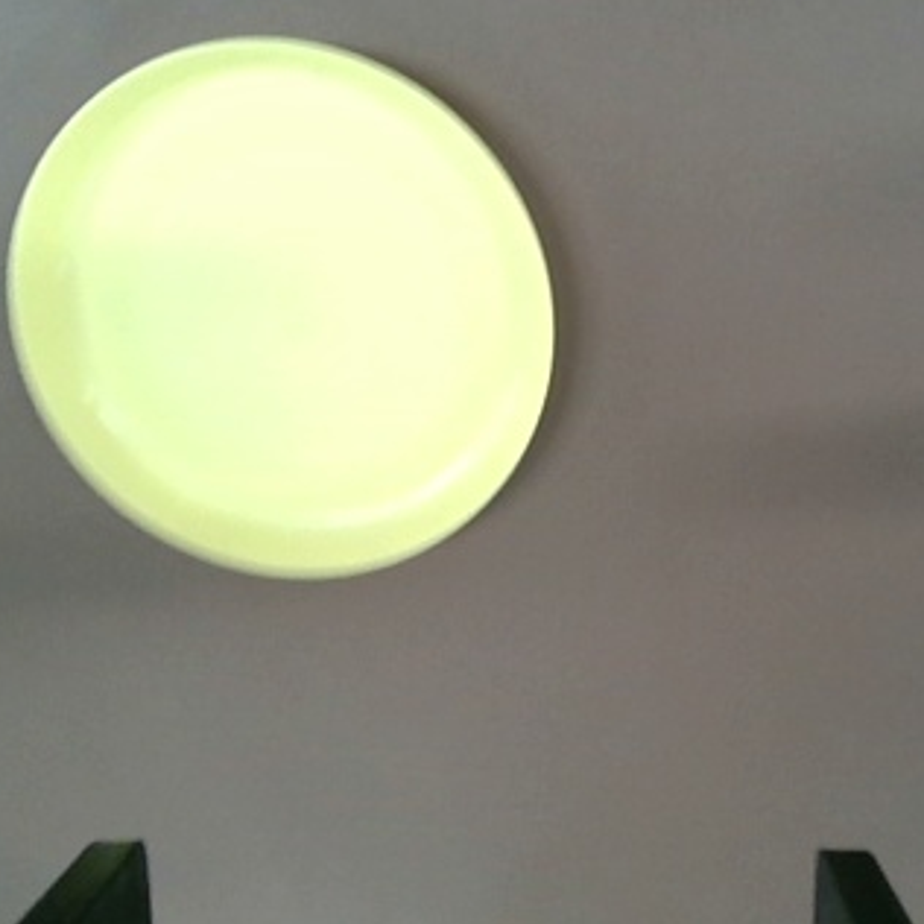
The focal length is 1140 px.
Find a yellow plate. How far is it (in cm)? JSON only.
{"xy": [285, 314], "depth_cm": 39.5}
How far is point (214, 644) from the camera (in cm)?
45.0
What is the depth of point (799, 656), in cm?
44.2
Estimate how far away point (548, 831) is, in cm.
47.7
